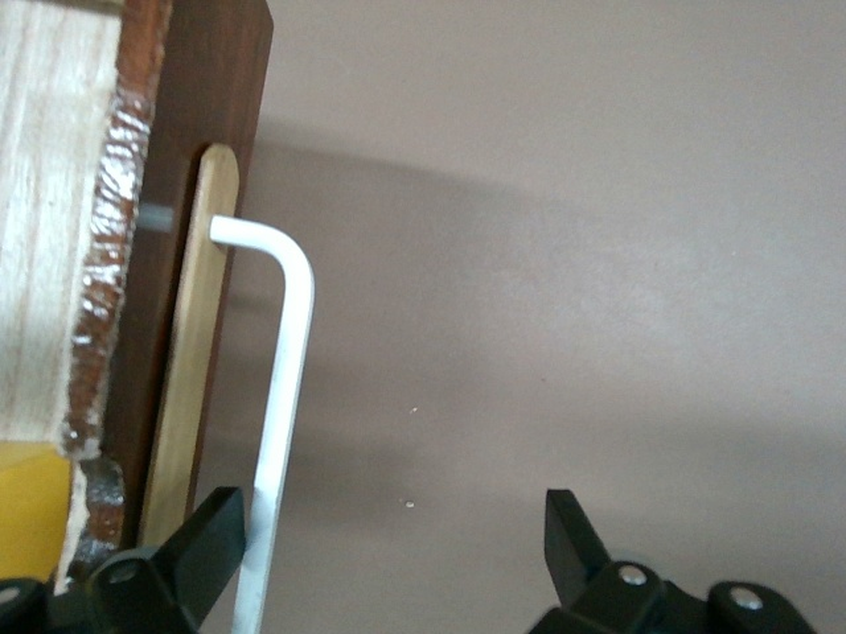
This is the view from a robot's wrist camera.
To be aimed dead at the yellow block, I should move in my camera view up.
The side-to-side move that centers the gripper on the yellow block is 12 cm to the left.
